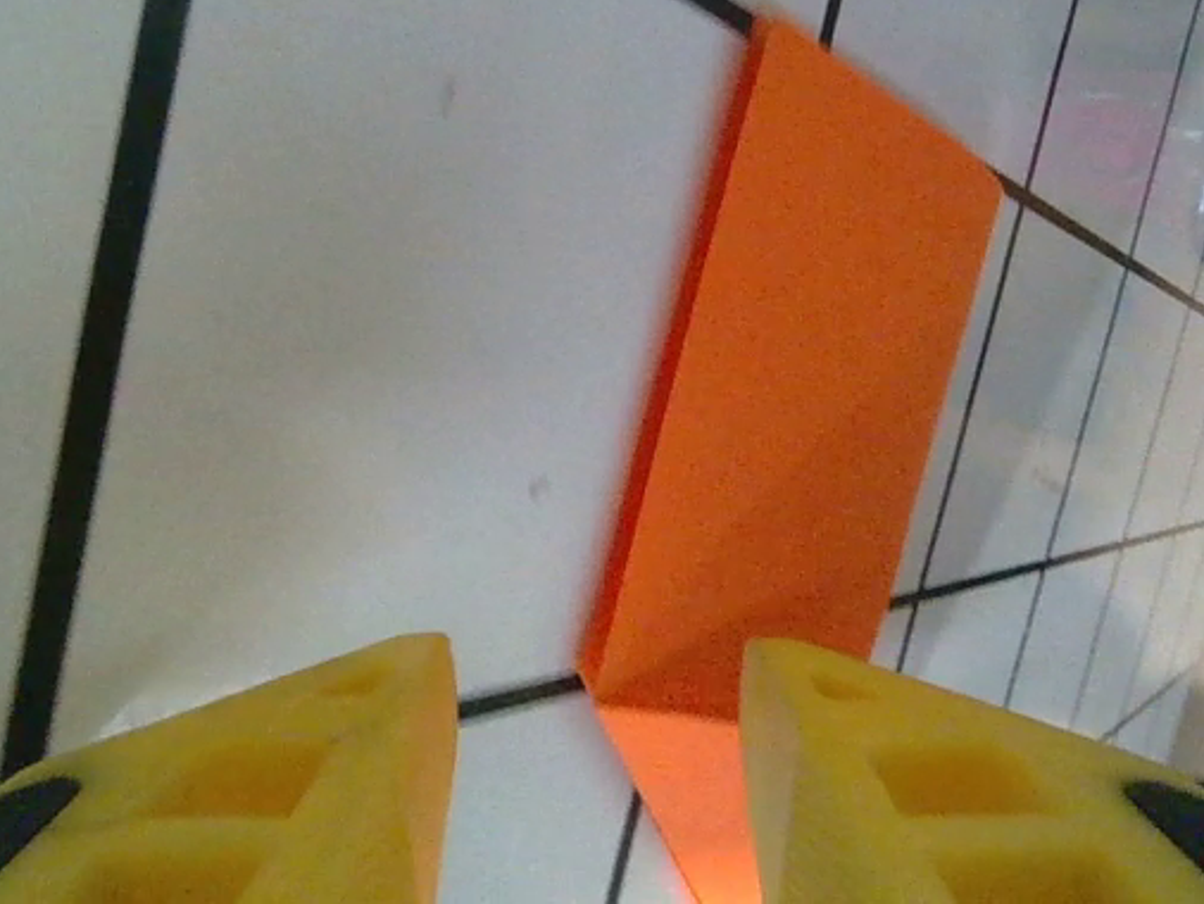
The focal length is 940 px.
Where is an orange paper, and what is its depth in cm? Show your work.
Location: (848, 212)
Edge pixels: (672, 852), (882, 88)
Span in pixels = √((882 − 672)² + (852 − 88)²) = 792 px
Physical span ≈ 13.8 cm
Depth = focal length × physical span ÷ span in pixels = 940 × 13.8 ÷ 792 = 16.4 cm
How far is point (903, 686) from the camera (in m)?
0.078
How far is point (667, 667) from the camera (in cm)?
15.1
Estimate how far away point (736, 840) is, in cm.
17.3
